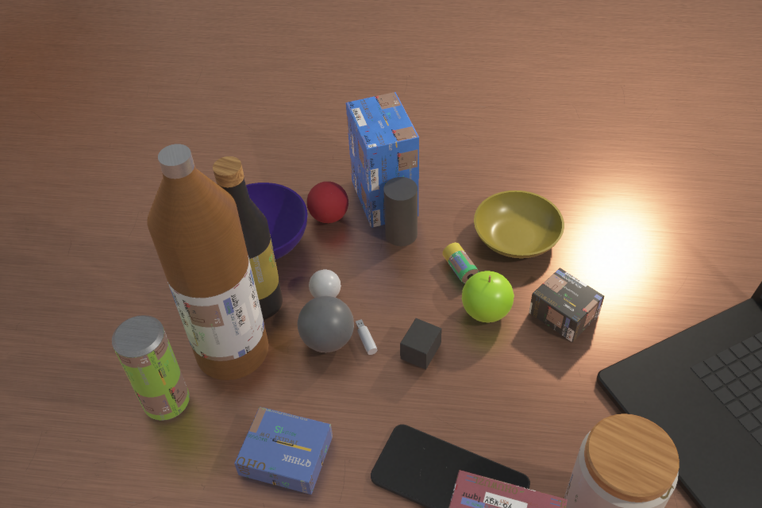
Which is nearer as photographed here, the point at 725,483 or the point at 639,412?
the point at 725,483

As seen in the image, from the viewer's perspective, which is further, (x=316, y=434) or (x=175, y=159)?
(x=316, y=434)

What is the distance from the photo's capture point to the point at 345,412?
35.66 inches

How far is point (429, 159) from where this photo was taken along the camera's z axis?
1180 millimetres

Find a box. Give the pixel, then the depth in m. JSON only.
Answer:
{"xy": [566, 304], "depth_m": 0.947}

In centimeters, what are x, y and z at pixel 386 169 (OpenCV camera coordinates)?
(0.7, -10.7, 102.1)

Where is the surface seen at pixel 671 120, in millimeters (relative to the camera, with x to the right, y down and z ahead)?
(443, -204, 1222)

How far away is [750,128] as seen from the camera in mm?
1203

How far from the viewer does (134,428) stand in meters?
0.90

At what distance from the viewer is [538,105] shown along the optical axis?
4.120 feet

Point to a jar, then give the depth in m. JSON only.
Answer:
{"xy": [624, 466], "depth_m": 0.699}

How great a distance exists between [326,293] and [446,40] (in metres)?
0.60

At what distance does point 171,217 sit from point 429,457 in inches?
14.51

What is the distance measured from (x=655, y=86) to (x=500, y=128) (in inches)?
10.68

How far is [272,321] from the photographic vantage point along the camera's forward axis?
993 mm

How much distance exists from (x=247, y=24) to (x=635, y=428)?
1.02 meters

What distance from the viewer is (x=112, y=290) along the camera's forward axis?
1.03 meters

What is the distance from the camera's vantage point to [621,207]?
3.622 ft
